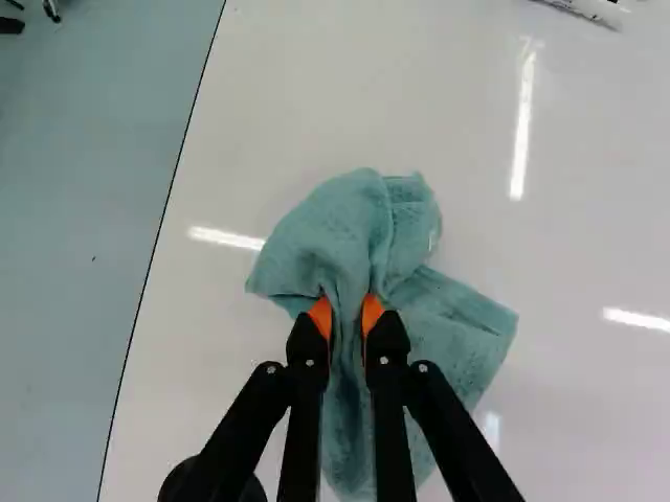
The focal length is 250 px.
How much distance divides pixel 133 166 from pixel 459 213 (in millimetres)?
1277

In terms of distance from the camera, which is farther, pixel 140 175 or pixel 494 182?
pixel 140 175

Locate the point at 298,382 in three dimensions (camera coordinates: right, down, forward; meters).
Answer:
(-0.021, 0.056, 0.116)

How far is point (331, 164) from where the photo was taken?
234mm

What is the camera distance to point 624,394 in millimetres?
199

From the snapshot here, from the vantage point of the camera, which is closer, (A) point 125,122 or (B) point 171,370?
(B) point 171,370

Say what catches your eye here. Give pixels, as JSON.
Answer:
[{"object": "green towel", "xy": [458, 327]}]

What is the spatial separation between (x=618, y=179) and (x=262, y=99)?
13.74 inches

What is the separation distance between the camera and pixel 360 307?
5.43 inches

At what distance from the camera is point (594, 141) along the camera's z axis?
0.233 meters

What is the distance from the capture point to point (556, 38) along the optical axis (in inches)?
9.88

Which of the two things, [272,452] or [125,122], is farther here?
[125,122]

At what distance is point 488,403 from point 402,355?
14.0cm

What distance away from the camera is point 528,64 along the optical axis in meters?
0.246

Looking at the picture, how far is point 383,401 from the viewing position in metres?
0.107

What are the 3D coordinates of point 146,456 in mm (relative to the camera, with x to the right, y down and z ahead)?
(-161, 159, 198)

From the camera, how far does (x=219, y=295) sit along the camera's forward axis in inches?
8.54

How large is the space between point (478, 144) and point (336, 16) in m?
0.202
